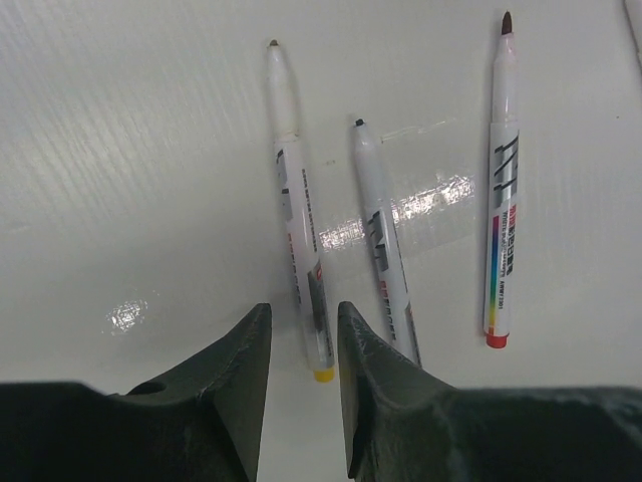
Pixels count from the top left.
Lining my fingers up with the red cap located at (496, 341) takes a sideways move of 8.5 cm right.
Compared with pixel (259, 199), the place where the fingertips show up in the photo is lower.
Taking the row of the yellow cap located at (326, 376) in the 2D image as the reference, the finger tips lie above it.
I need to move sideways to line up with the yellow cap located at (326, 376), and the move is 0.8 cm right.
